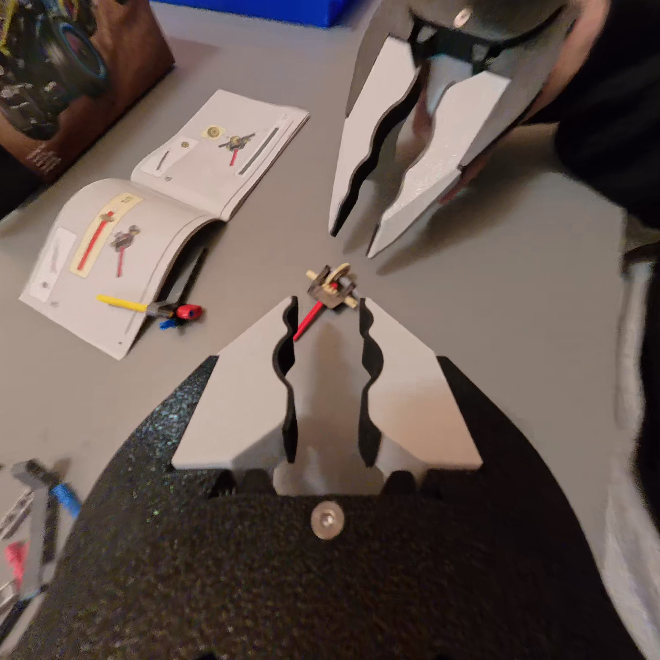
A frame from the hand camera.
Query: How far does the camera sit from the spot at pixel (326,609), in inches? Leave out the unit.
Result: 1.6
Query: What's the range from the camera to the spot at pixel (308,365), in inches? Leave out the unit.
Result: 7.0
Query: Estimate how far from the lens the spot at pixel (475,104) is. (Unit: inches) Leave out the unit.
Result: 5.3
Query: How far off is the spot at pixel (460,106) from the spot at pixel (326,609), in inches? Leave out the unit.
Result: 7.5
